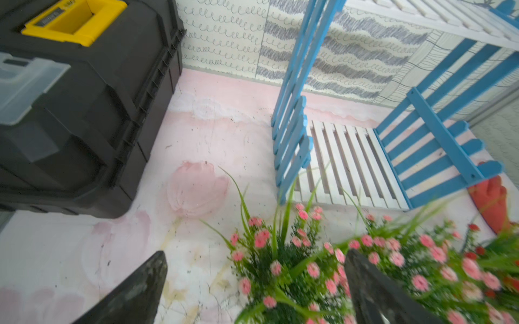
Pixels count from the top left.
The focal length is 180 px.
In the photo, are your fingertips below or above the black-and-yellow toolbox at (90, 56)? below
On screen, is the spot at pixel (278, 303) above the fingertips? no
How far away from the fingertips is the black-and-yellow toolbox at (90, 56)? 26.6 cm
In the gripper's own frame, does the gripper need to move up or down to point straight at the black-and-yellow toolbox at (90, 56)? up
